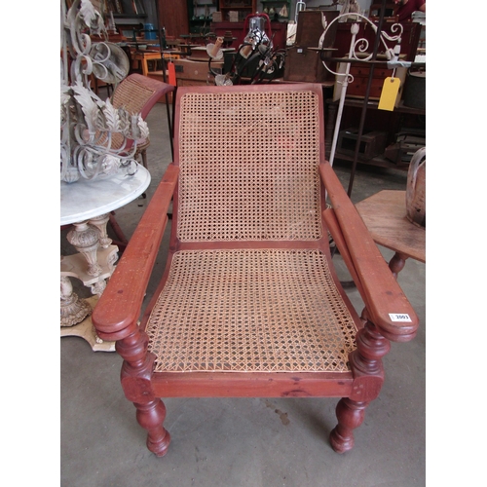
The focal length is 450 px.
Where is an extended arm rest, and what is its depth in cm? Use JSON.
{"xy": [134, 266], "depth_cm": 109.0}
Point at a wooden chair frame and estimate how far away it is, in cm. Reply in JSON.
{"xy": [253, 385], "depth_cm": 110.9}
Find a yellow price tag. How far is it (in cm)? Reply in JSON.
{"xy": [389, 93], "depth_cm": 151.8}
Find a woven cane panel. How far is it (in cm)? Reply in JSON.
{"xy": [249, 314], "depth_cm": 127.0}
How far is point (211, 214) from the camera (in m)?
1.592
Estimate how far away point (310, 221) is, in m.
1.575
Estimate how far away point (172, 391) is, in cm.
112.1
